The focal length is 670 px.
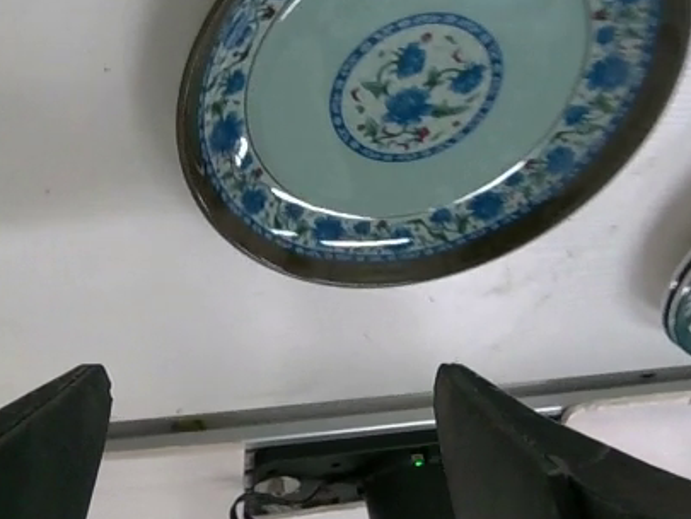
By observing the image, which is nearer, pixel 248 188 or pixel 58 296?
pixel 248 188

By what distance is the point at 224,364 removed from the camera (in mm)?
309

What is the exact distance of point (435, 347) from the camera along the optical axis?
33.5cm

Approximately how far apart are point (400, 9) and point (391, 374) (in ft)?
0.665

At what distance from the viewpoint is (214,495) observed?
41.5cm

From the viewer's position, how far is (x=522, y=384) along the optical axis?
1.270ft

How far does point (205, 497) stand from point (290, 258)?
0.794ft

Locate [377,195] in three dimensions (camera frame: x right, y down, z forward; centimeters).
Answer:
(1.1, -2.2, 24.2)

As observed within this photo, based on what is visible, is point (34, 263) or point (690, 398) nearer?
point (34, 263)

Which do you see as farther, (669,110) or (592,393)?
(592,393)

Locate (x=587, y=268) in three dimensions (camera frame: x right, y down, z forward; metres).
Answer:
(0.108, 0.005, 0.308)

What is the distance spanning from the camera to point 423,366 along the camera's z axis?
1.138 ft

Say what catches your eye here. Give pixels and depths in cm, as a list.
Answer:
- blue-patterned plate (425, 75): 20.9 cm

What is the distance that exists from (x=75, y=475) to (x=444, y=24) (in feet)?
0.505

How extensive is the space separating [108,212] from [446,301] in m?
0.155

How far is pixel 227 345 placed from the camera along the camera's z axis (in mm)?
298

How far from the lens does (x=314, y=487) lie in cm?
43.4

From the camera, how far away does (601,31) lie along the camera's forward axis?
0.677 feet
